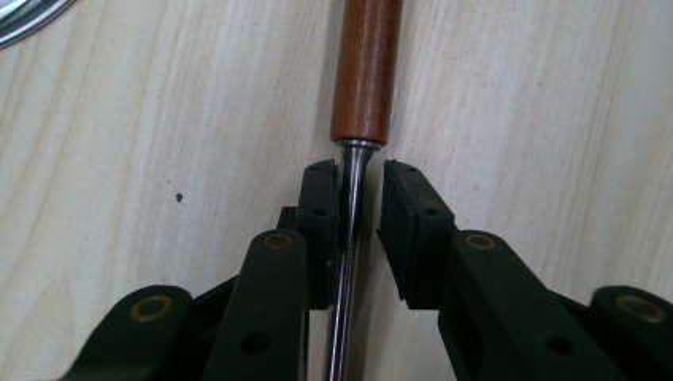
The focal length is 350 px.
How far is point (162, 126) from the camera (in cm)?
11.6
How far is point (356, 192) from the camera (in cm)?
9.7
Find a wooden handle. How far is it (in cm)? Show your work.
Location: (372, 16)
Opposite edges: (338, 67), (394, 73)
Span in the image = √((394 - 338)² + (73 - 67)²) = 56 px
Actual span ≈ 1.5 cm
Distance = focal length × actual span / span in the image = 350 × 1.5 / 56 = 9.4 cm
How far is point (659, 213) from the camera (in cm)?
11.9
